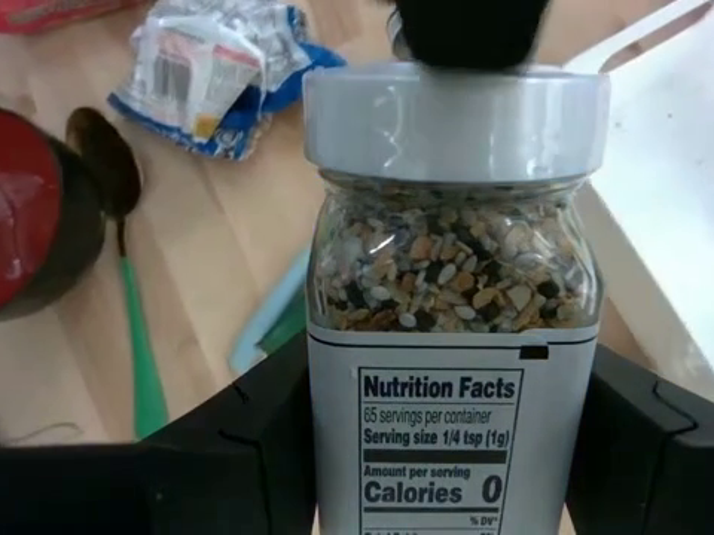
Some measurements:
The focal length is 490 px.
Measured from the fingertips in the gripper frame, the white cap seen at (406, 124) lies 9 mm to the left, 51 mm up and 39 mm back.
In the gripper frame, the vertical correction needed to align with the spice jar seen at (452, 283) is 32 mm up.
